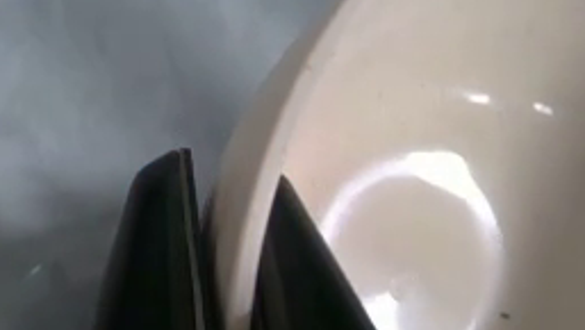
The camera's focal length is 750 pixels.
1. The spot at pixel <12, 17> — depth? Use meters. Format: JSON
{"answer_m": 0.745}
2. depth of the spot at pixel <226, 19>
Use meters. Format: JSON
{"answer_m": 0.862}
3. Estimate the distance from the camera to the spot at pixel <253, 23>. Use meters. Format: JSON
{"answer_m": 0.878}
4. Which is more close to camera, the spot at pixel <224, 71> or the spot at pixel <10, 210>? Format: JSON
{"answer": "spot at pixel <10, 210>"}
